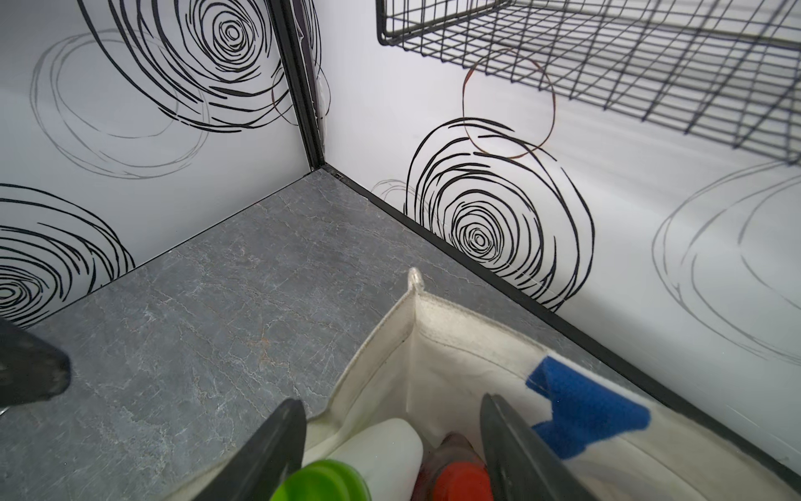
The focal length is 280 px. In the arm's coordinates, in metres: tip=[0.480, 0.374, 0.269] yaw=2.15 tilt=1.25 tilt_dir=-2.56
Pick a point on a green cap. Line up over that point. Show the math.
Green cap: at (323, 482)
Going straight down, the gripper lands at: (399, 500)
Offset right in the image ≈ -0.024 m
Offset up in the image ≈ -0.017 m (as if seen from straight overhead; perspective puts the point's pixel above the landing spot)
Image right, in the arm's axes = (cos(yaw), sin(yaw)) = (cos(2.15), sin(2.15)) = (-0.547, 0.837)
Image up, in the arm's axes = (-sin(yaw), cos(yaw)) = (-0.837, -0.547)
Move = offset right × image right + offset up × image up = -0.024 × (-0.547, 0.837) + (-0.017) × (-0.837, -0.547) = (0.027, -0.011) m
Goal = tip + move = (0.480, 0.374) + (0.027, -0.011) = (0.507, 0.363) m
Length of the move = √(0.027² + (-0.011)²) = 0.029 m
Lined up before moving (within 0.02 m)? 0.029 ≥ 0.02, so no
